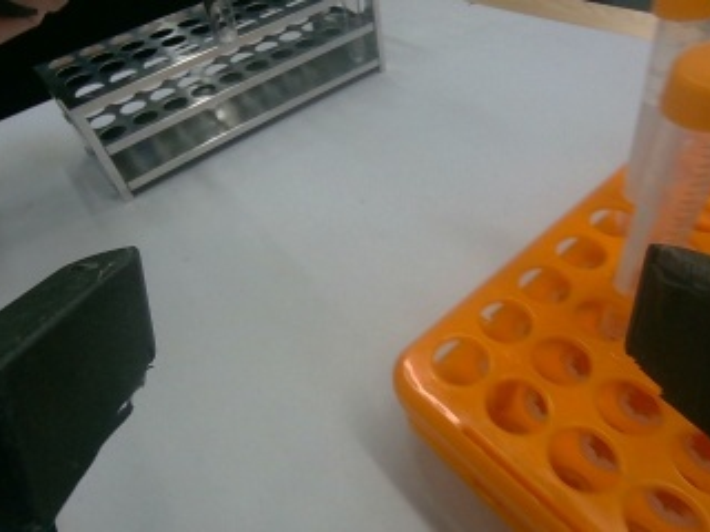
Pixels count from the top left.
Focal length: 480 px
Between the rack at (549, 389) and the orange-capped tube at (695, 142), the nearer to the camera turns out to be the orange-capped tube.
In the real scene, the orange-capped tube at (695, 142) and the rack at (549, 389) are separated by 78 mm, point to point.
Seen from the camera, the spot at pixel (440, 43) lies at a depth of 442 mm.
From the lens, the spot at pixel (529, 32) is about 432 mm away.
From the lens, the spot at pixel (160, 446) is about 208 mm away.
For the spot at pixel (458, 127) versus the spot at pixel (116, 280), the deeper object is the spot at pixel (458, 127).
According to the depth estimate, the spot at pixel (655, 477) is 126 mm from the camera.
